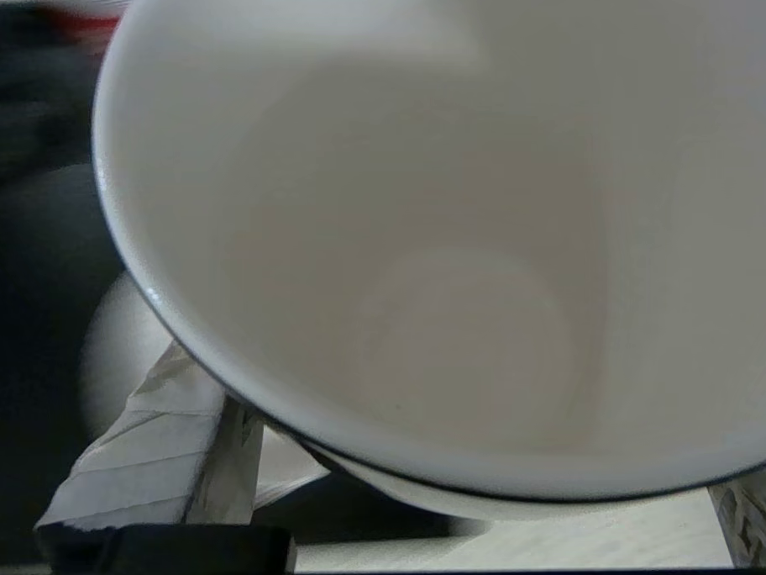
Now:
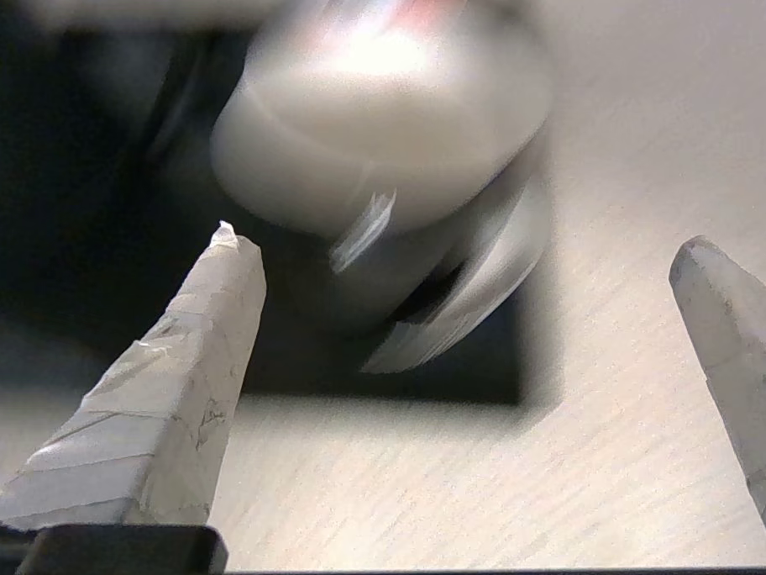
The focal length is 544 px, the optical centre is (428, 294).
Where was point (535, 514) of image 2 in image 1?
out of view
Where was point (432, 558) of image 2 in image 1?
out of view
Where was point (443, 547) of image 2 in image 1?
out of view
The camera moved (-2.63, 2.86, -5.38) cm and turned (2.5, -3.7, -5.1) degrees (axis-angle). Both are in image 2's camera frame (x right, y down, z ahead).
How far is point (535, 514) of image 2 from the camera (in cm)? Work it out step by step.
Match in image 1: out of view, so can't triangulate
Depth by eye ≈ 19.5 cm
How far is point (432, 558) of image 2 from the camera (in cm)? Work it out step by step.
Match in image 1: out of view, so can't triangulate
Depth by eye ≈ 19.1 cm
